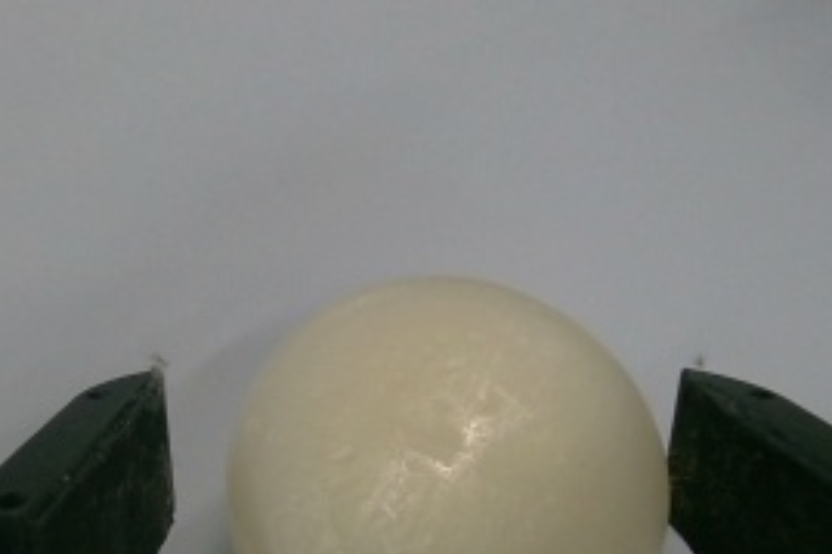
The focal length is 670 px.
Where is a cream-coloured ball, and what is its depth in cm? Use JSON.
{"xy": [446, 475], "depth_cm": 9.5}
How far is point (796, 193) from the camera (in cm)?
16.5
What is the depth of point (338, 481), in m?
0.095
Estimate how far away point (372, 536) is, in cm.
9.2
